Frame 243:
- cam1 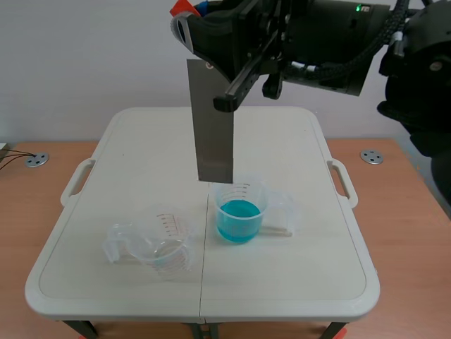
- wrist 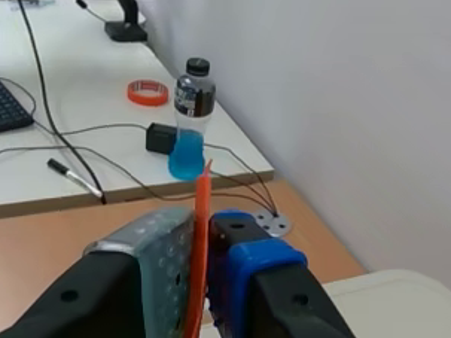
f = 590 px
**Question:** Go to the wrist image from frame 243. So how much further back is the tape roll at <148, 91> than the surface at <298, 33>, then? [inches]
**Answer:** 10.7 in.

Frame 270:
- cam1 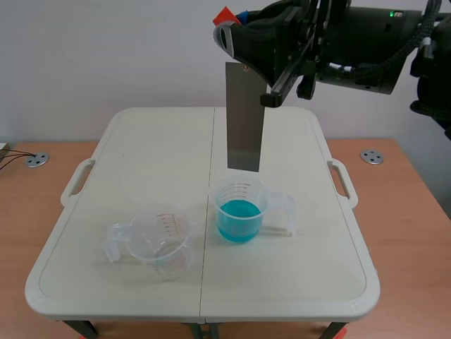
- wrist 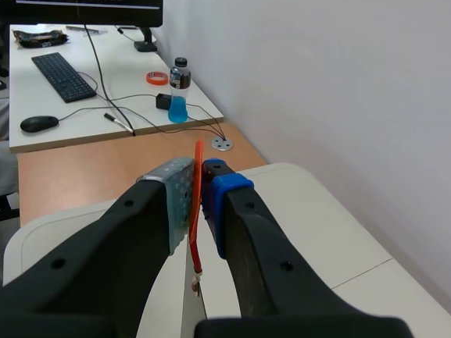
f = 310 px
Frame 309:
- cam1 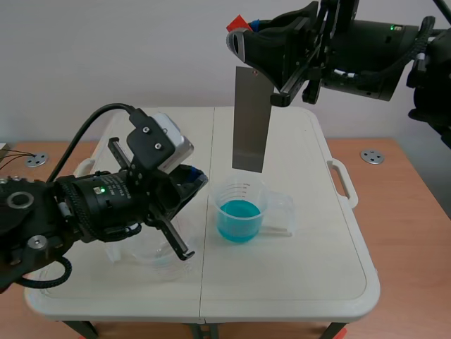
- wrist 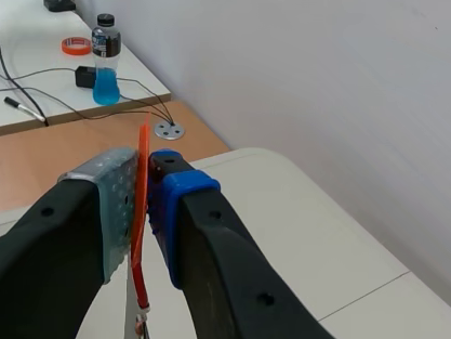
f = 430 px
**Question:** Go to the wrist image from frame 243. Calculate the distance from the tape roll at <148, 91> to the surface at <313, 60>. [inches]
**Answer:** 17.5 in or so.

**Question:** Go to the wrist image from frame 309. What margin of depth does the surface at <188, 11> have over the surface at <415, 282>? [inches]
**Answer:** 19.1 in farther.

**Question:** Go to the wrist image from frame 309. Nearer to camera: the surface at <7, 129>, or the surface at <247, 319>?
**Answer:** The surface at <247, 319>, by the look of it.

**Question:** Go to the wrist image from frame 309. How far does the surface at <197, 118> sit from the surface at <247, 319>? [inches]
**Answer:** I'd say 40.2 in.

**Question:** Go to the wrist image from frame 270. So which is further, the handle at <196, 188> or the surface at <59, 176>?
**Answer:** That would be the surface at <59, 176>.

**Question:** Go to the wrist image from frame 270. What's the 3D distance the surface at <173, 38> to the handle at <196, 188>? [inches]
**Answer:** About 58.3 in apart.

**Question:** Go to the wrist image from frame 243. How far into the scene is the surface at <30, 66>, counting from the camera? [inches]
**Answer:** Depth: 53.3 in.

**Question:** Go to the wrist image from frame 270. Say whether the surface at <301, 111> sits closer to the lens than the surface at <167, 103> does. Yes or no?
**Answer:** yes

